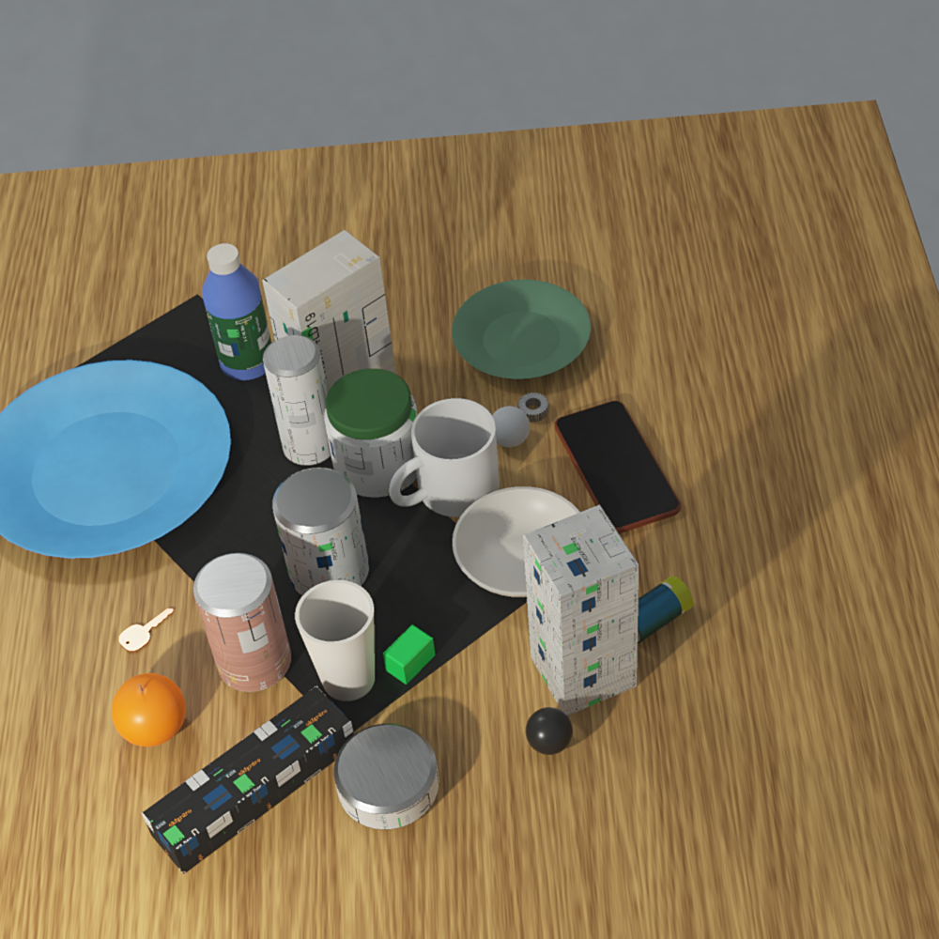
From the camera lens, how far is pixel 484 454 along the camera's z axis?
5.181 feet

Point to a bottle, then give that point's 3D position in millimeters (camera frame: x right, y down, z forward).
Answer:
(236, 314), at (-228, -152, 1691)

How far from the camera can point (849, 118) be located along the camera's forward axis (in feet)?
6.449

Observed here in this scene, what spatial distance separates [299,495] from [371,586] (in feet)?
0.406

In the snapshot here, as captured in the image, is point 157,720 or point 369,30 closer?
point 157,720

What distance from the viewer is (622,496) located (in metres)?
1.623

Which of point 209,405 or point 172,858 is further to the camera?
point 209,405

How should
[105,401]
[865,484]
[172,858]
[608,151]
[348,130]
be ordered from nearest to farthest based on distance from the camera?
[172,858] → [865,484] → [105,401] → [608,151] → [348,130]

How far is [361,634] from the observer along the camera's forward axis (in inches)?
56.26

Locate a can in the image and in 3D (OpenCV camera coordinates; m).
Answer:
(242, 622), at (-0.188, 0.127, 1.434)

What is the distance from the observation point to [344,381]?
1617 mm

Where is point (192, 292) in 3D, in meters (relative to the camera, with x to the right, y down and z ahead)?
(-0.296, -0.189, 1.851)

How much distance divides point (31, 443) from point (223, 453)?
0.201 meters

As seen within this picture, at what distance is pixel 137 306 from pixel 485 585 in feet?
1.812

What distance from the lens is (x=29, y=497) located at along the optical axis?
5.485 ft

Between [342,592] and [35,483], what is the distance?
0.392m

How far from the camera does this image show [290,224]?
1.910 meters

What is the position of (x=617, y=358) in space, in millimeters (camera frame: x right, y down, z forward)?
(150, -113, 1749)

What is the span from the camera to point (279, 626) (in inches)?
58.31
